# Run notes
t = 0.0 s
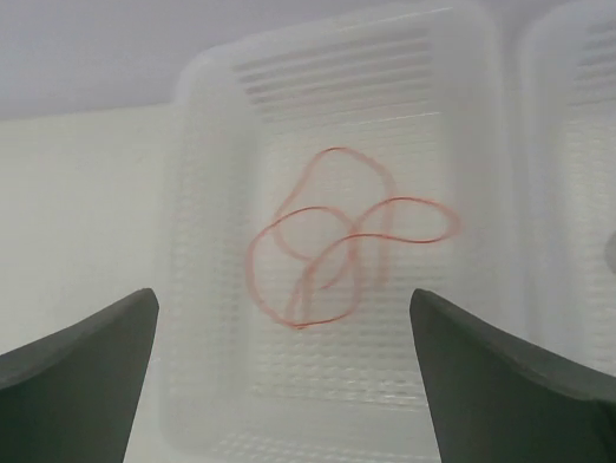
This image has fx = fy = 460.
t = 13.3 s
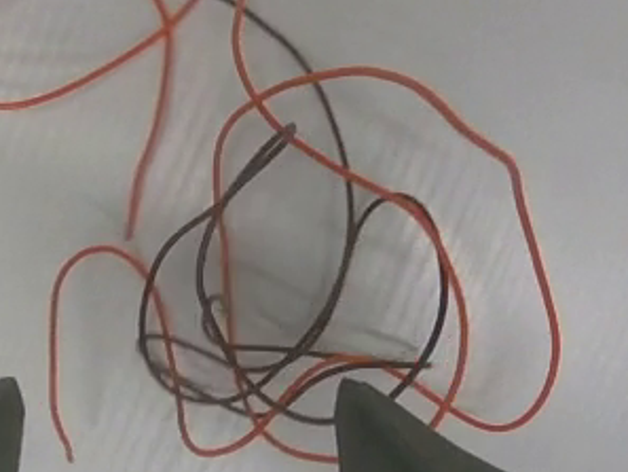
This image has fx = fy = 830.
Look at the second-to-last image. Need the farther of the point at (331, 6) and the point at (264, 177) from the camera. point at (264, 177)
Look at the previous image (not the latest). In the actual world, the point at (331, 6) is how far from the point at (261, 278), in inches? 10.0
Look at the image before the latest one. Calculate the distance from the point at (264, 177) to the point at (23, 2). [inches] 11.7
